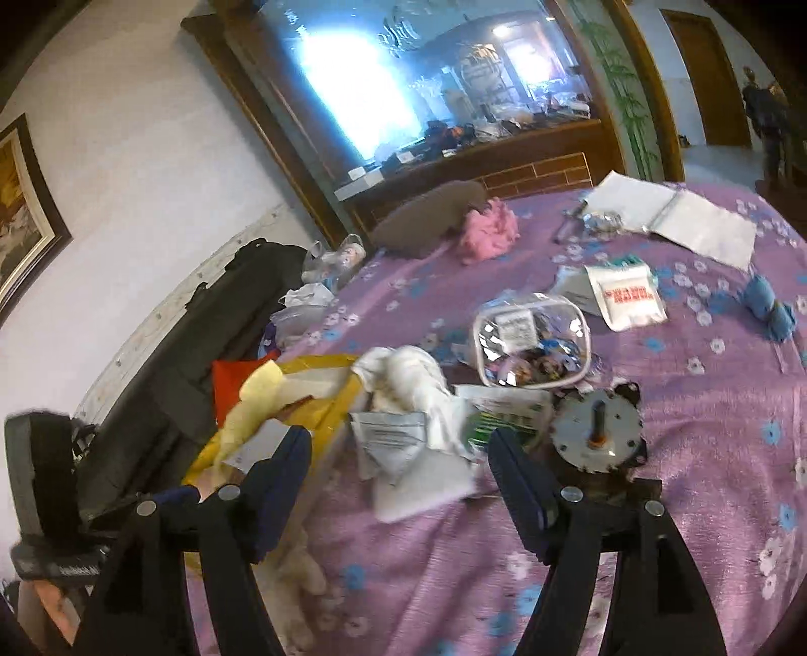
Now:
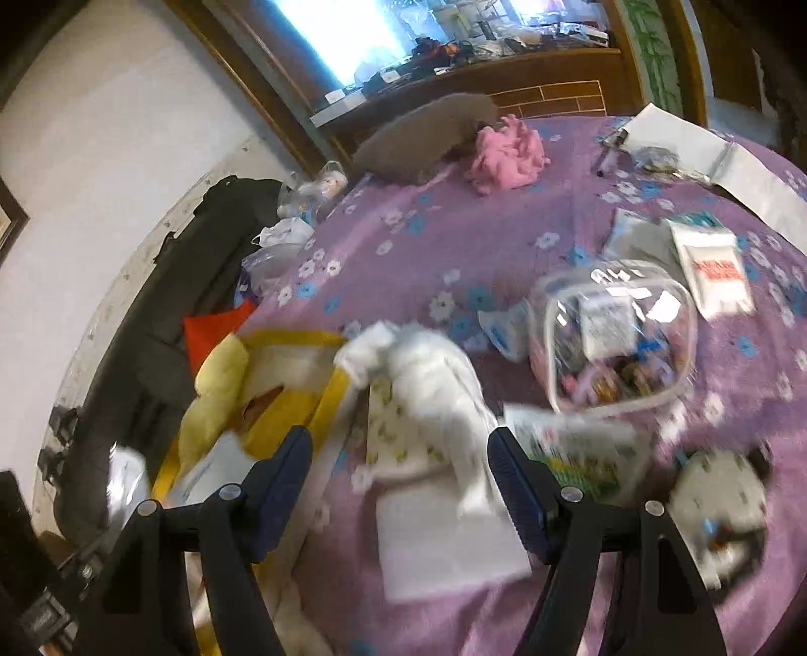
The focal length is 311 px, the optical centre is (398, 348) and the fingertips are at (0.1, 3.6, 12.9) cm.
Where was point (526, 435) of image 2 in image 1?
[469, 402]
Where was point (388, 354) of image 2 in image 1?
[386, 360]
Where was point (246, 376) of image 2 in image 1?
[281, 390]
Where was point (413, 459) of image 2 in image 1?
[400, 427]
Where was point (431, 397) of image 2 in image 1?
[408, 381]
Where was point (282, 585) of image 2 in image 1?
[292, 535]
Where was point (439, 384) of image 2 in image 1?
[413, 372]
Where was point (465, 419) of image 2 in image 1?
[428, 391]
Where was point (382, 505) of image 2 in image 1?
[378, 462]
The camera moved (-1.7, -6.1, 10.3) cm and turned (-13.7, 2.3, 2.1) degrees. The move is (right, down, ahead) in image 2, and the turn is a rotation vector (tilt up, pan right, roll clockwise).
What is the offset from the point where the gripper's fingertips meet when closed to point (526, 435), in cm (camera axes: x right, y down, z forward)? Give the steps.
In image 1: (469, 402)
Lens distortion: small
Corrected for the turn = (469, 402) rotated by (13.7, -2.3, -2.1) degrees = (456, 325)
Disparity in y = 325 − 435 = -110 px
Pixels from centre = 325 − 348 = -23 px
Depth = (focal length × move down − pixels from centre × move ahead) / disparity = (311 × (-6.1) − (-23) × 10.3) / (-110) = (-1897.1 − (-236.9)) / (-110) = -1660.2 / (-110) = 15.1 cm
Right of the camera ≈ 6.8 cm
Down from the camera ≈ 4.6 cm
Offset = (right, down, depth) − fingertips = (6.8, 4.6, 15.1) − (0.1, 3.6, 12.9) = (6.7, 1.0, 2.2) cm
If I closed now, would that point be between the fingertips? no
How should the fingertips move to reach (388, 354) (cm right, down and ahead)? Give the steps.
In image 1: (386, 360)
Lens distortion: small
Corrected for the turn = (386, 360) rotated by (13.7, -2.3, -2.1) degrees = (372, 285)
Disparity in y = 285 − 354 = -69 px
Pixels from centre = 285 − 348 = -63 px
Depth = (focal length × move down − pixels from centre × move ahead) / disparity = (311 × (-6.1) − (-63) × 10.3) / (-69) = (-1897.1 − (-648.9)) / (-69) = -1248.2 / (-69) = 18.1 cm
Right of the camera = (x − centre x) × depth / focal length = (388 − 398) × 18.1 / 311 = -0.6 cm
Down from the camera = (y − centre y) × depth / focal length = (354 − 348) × 18.1 / 311 = 0.3 cm
Offset = (right, down, depth) − fingertips = (-0.6, 0.3, 18.1) − (0.1, 3.6, 12.9) = (-0.7, -3.3, 5.2) cm
If I closed now, would that point be between the fingertips? no
